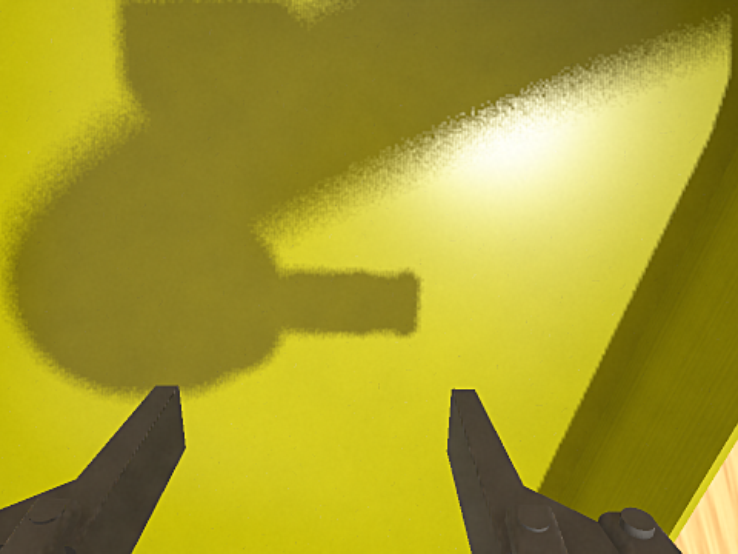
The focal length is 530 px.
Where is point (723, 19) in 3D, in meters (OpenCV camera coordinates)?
(0.104, -0.076, 0.158)

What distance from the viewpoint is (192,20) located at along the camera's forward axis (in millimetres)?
159

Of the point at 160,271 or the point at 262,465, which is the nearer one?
the point at 160,271

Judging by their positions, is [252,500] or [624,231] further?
[252,500]

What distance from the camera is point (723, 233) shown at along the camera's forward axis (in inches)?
6.53

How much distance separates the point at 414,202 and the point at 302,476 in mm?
119

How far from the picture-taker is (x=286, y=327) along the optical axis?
0.630 ft

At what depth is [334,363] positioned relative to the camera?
0.197m

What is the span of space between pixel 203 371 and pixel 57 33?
4.79 inches

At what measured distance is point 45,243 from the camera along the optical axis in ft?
0.599

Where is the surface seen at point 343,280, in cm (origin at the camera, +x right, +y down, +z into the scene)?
(-0.9, 0.1, 18.6)

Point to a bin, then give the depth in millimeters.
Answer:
[339,250], 182 millimeters

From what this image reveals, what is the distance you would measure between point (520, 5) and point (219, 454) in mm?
192

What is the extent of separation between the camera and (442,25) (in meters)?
0.159

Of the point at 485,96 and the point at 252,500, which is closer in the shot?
the point at 485,96

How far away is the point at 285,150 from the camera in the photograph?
172mm

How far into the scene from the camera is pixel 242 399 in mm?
202
